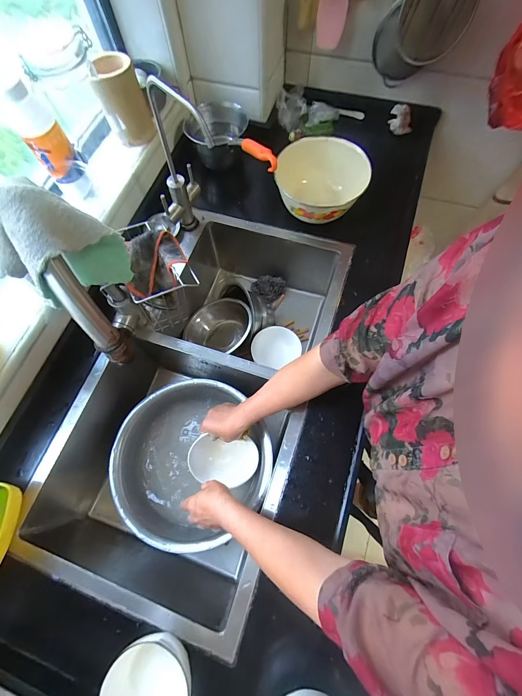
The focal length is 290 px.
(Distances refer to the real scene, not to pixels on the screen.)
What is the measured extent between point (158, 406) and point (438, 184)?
1.018 meters

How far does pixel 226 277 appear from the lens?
0.867 m

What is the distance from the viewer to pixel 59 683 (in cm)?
37.2

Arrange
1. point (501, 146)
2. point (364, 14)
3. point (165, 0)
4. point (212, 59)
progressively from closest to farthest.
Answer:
point (165, 0) < point (364, 14) < point (501, 146) < point (212, 59)

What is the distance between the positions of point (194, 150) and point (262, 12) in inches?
11.14

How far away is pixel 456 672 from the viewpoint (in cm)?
18.9

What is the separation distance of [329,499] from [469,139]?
1.005 metres

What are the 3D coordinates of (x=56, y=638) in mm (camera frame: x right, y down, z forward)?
(-329, 469, 426)

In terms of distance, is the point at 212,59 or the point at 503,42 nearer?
the point at 503,42

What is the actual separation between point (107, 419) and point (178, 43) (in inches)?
36.20

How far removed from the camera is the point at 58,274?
0.251 metres

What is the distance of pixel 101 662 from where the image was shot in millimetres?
419

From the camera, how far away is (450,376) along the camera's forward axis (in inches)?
9.77

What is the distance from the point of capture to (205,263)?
0.831 m

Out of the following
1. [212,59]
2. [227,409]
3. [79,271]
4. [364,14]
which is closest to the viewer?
[79,271]

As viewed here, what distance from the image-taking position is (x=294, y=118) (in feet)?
2.668

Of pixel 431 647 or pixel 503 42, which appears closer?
pixel 431 647

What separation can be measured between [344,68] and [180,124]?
16.94 inches

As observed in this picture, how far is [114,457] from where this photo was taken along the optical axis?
59.7 cm

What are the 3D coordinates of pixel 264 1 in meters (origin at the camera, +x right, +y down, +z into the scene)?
(0.004, -0.681, 0.614)

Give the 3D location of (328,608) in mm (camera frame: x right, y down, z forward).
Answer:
(68, 266, 279)

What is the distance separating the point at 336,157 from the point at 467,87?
405 mm

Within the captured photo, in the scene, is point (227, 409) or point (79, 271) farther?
point (227, 409)
